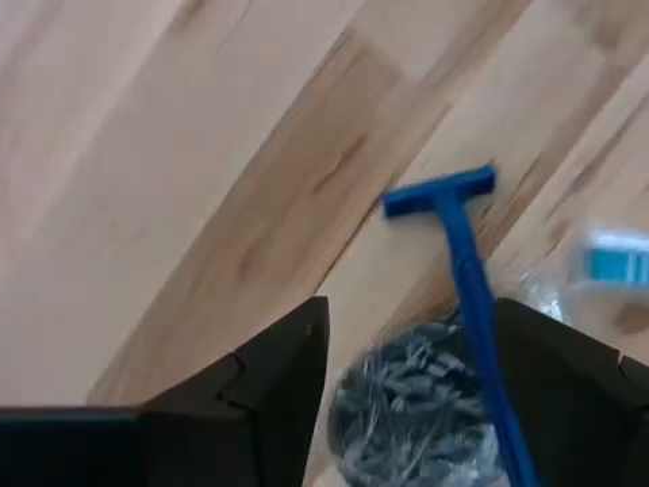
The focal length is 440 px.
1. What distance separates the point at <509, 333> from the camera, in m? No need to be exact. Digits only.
0.09
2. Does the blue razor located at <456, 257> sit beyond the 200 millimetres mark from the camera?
No.
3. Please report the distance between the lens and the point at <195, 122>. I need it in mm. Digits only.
147
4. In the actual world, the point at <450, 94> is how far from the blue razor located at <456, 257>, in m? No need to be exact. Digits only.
0.06
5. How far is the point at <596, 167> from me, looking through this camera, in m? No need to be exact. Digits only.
0.15
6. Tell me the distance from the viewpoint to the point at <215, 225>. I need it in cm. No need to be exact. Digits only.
15
